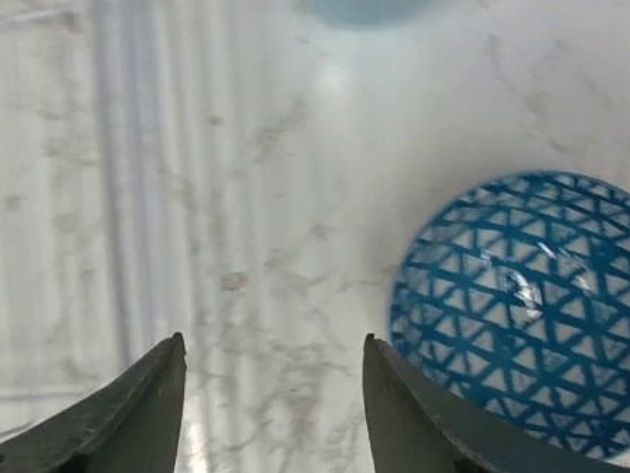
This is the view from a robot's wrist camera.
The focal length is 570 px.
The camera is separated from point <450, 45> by 0.29 m.
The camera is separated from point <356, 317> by 0.28 m.
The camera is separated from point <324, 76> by 0.29 m.
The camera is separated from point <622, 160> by 0.28 m.
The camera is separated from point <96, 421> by 0.09 m.
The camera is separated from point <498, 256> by 0.22 m.
